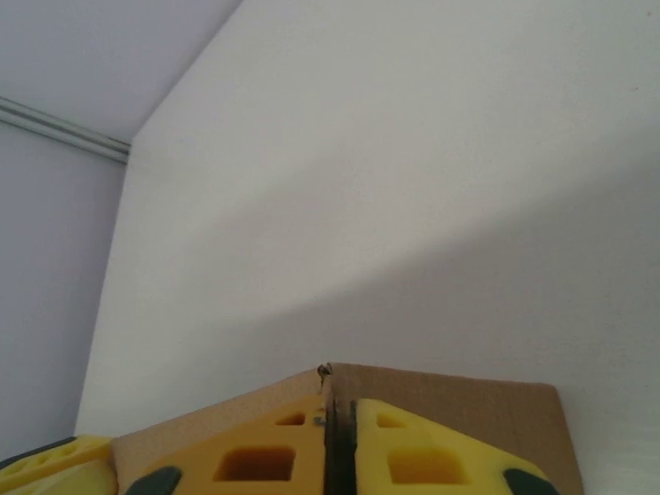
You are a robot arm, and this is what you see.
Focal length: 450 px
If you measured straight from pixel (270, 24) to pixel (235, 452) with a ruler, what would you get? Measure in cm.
45.1
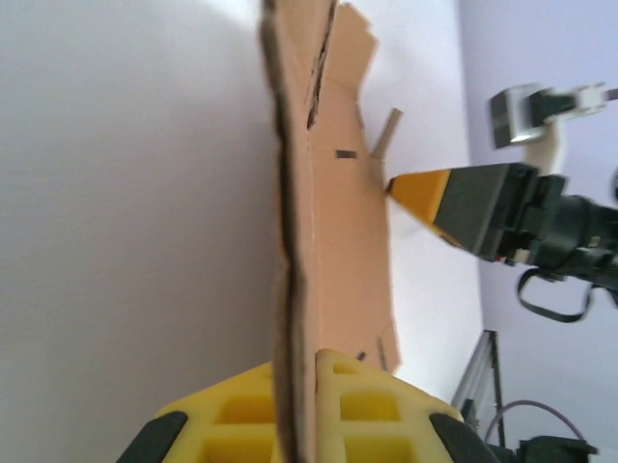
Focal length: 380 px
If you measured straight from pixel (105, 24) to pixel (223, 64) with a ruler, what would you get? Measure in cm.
5.7
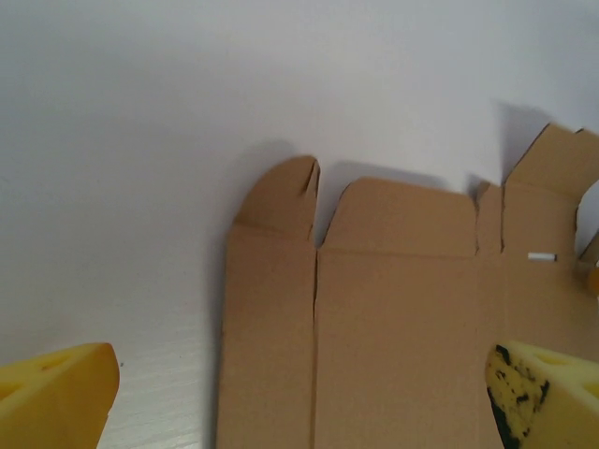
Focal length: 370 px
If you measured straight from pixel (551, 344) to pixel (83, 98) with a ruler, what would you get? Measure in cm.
29.2
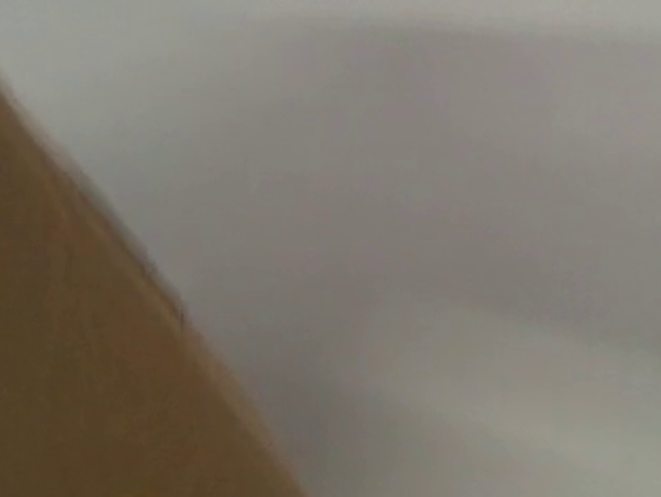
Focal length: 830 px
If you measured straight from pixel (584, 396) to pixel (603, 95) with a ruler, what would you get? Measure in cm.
12.6
